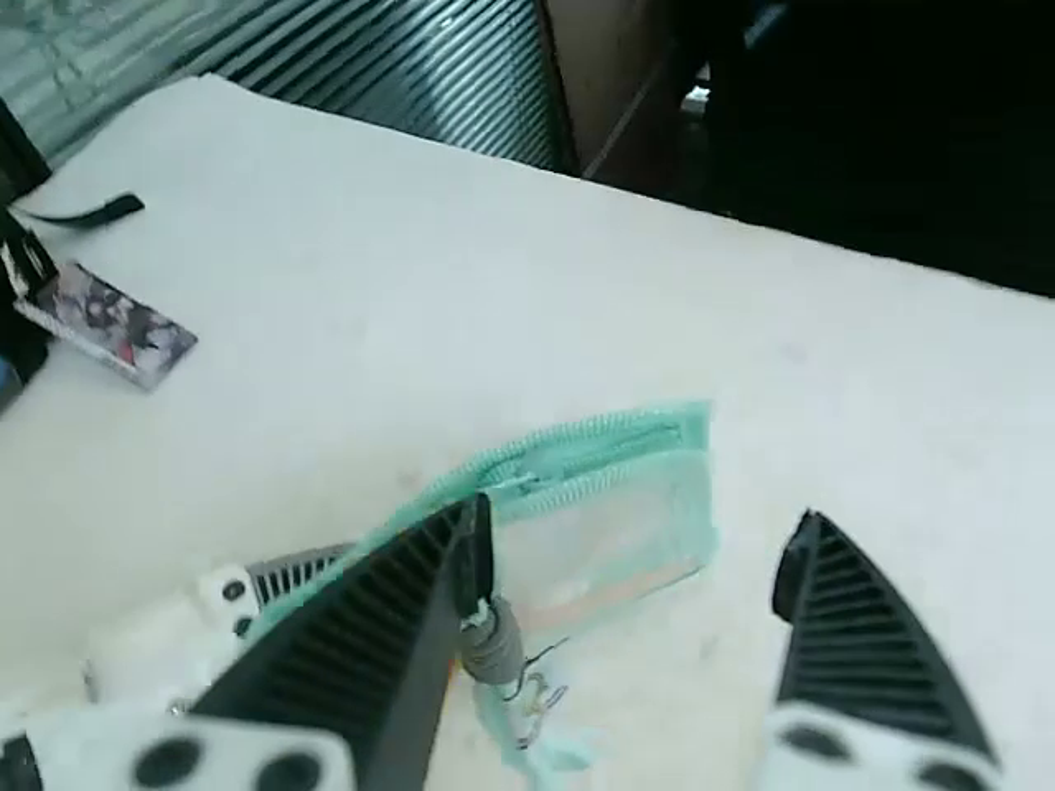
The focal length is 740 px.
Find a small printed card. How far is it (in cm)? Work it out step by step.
Pixel: (107, 322)
Opposite edges: (46, 286), (174, 365)
Size in pixels = √((174 − 46)² + (365 − 286)²) = 150 px
True size ≈ 9.6 cm
Depth = focal length × true size / size in pixels = 740 × 9.6 / 150 = 47.4 cm
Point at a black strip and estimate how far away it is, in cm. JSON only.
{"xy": [119, 208], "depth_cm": 61.2}
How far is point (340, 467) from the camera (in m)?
0.45
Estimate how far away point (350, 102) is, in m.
0.97
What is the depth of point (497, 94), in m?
1.22
